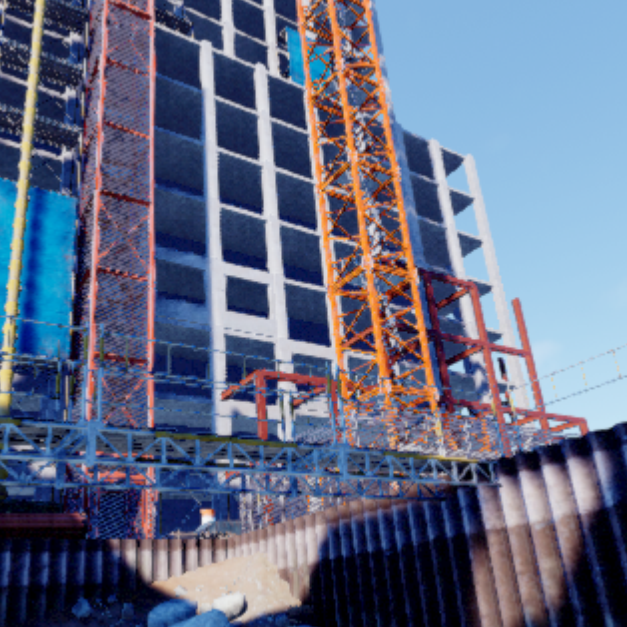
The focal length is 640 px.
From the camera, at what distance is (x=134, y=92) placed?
36.1 metres

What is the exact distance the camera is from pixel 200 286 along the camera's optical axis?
121ft

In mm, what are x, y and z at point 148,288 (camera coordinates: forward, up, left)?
(28268, 1023, 7425)

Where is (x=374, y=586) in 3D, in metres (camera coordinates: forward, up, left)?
(14.15, -6.21, -1.35)

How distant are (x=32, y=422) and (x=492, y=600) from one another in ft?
29.2

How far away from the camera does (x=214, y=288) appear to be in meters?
34.0

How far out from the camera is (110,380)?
28150mm

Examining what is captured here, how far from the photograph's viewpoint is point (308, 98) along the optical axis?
1218 inches

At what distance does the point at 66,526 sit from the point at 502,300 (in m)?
38.3

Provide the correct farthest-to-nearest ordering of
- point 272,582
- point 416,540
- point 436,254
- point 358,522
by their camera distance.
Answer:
1. point 436,254
2. point 272,582
3. point 358,522
4. point 416,540

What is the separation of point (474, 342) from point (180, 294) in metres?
17.6

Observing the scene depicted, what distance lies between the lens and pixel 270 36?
52.6m

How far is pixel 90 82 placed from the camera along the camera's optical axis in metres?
33.6

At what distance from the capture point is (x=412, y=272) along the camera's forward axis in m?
26.2

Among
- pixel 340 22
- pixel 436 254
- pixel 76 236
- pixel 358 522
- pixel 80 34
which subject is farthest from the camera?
pixel 436 254

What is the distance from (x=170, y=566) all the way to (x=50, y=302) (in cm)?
1306

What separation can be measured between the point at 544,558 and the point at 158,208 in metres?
30.4

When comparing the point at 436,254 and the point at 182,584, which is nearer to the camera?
the point at 182,584

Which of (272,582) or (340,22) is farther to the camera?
(340,22)

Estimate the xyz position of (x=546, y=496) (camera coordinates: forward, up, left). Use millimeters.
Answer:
(11297, -3258, -4061)

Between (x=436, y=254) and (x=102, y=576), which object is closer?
(x=102, y=576)

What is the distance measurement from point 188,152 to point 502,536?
32.0 m

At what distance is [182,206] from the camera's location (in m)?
36.6
